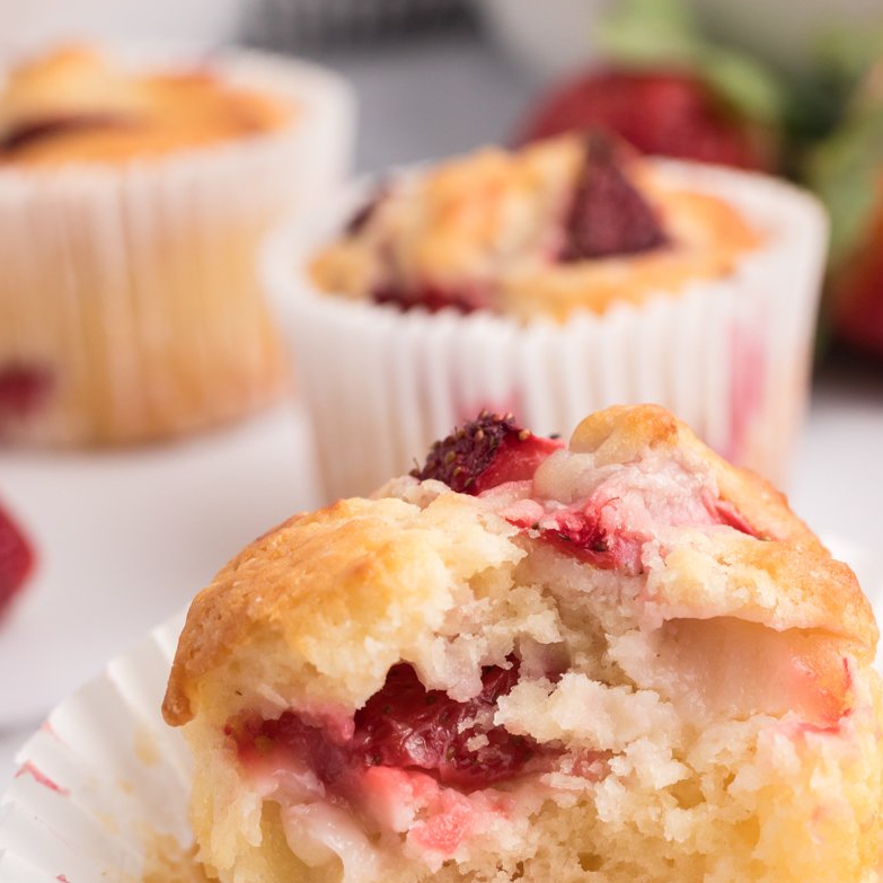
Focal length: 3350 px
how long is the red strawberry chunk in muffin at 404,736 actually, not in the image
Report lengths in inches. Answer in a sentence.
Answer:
The real-world length of the red strawberry chunk in muffin at 404,736 comes to approximately 1.1 inches.
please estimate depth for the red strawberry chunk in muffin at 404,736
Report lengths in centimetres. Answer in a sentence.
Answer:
Along the camera's viewing axis, the red strawberry chunk in muffin at 404,736 is 30.6 centimetres out.
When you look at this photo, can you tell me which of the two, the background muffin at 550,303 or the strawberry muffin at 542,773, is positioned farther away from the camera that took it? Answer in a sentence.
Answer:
Ranking the background muffin at 550,303 and the strawberry muffin at 542,773 by depth, the farther comes out as the background muffin.
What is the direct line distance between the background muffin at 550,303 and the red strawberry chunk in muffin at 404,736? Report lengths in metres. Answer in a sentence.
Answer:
Between the background muffin at 550,303 and the red strawberry chunk in muffin at 404,736, the distance is 0.104 metres.
